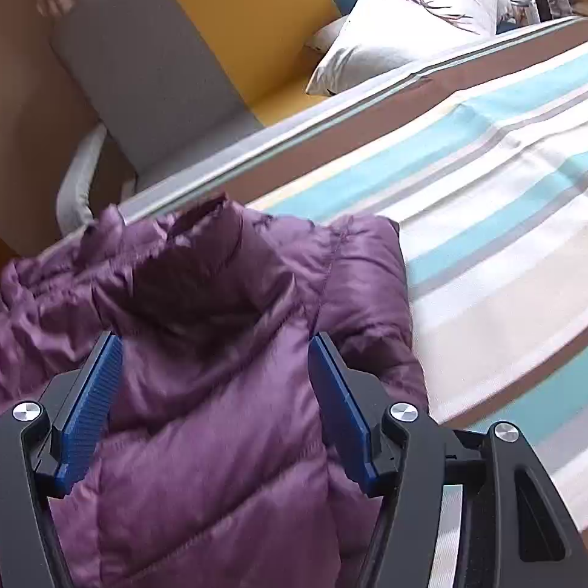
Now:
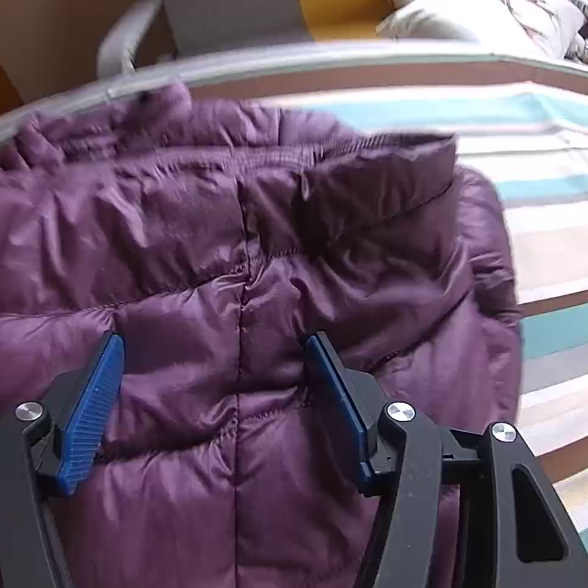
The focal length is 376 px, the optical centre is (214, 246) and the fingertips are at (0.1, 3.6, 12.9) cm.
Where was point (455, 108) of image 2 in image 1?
[381, 167]
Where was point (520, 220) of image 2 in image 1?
[481, 282]
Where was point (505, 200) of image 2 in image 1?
[457, 262]
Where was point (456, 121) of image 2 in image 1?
[387, 183]
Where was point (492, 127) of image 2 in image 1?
[428, 172]
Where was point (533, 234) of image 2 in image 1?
[499, 292]
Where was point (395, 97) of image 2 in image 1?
[314, 180]
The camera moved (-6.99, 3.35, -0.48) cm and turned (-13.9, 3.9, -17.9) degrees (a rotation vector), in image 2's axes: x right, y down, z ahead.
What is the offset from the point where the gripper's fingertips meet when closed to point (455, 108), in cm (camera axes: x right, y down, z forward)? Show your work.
In image 1: (381, 167)
Lens distortion: too large to triangulate
Depth ≈ 24.0 cm
Right of the camera ≈ 19.2 cm
Down from the camera ≈ -11.0 cm
From the fingertips = (right, down, depth) - fingertips = (19.2, -11.0, 24.0) - (0.1, 3.6, 12.9) = (19.1, -14.6, 11.1) cm
Between the fingers? no
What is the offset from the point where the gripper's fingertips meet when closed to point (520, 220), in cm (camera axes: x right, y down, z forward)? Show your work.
In image 1: (481, 282)
Lens distortion: too large to triangulate
Depth ≈ 16.9 cm
Right of the camera ≈ 18.4 cm
Down from the camera ≈ -1.5 cm
From the fingertips = (right, down, depth) - fingertips = (18.4, -1.5, 16.9) - (0.1, 3.6, 12.9) = (18.3, -5.1, 4.0) cm
Between the fingers? no
